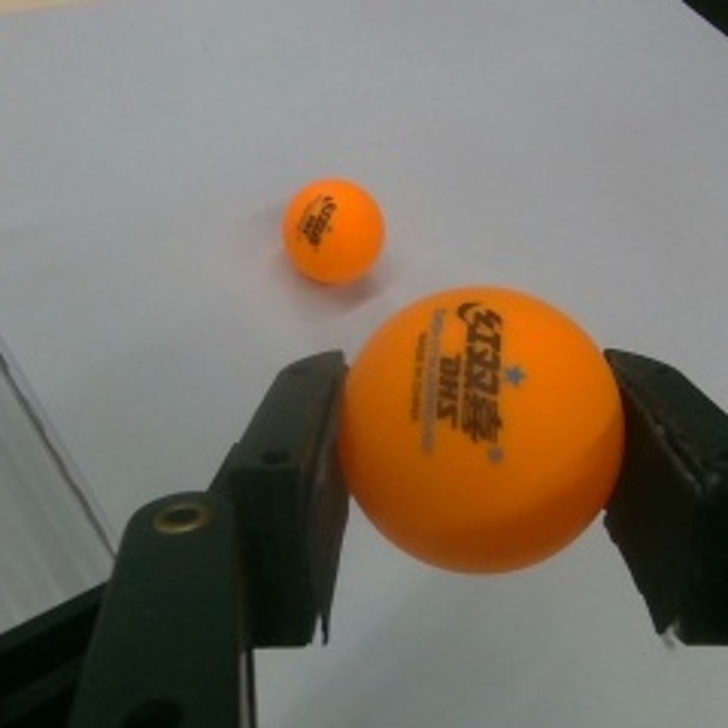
How wide is the orange ball near (332, 232), so I know how far to open the claw? (Unit: centimetres) Use a full sentence. Answer: To fit around the orange ball near (332, 232), the fingers should spread 4 centimetres.
